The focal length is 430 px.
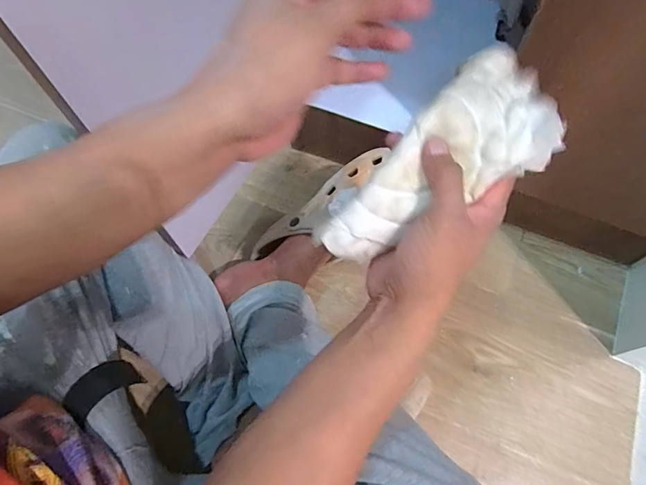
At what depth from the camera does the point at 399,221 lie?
304mm

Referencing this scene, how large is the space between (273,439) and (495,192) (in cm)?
23.2

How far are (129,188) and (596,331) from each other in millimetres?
662

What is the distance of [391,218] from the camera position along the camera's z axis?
303mm

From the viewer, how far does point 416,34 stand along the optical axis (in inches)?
30.10

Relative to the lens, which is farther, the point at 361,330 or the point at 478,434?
the point at 478,434

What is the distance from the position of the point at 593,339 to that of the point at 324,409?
1.696 feet

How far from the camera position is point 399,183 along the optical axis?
29.7cm

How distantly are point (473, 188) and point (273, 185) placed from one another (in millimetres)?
485

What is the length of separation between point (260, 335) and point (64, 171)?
336 millimetres

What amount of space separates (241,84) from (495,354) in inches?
21.61

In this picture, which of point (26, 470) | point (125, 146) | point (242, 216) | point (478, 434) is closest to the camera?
point (125, 146)

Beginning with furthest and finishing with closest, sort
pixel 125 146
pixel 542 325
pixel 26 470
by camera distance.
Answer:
1. pixel 542 325
2. pixel 26 470
3. pixel 125 146

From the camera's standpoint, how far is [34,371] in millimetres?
404

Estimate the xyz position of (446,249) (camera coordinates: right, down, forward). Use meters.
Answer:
(0.079, 0.004, 0.272)

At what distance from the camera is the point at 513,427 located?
0.574 meters

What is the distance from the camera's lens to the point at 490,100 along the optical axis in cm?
29.2

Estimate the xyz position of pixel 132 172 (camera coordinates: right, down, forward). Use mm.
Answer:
(-105, -39, 235)

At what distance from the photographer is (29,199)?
9.73 inches

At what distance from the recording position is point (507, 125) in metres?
0.289

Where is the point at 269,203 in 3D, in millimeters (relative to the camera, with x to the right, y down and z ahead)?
(-91, -67, 733)

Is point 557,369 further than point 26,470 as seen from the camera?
Yes

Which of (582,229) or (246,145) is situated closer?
(246,145)
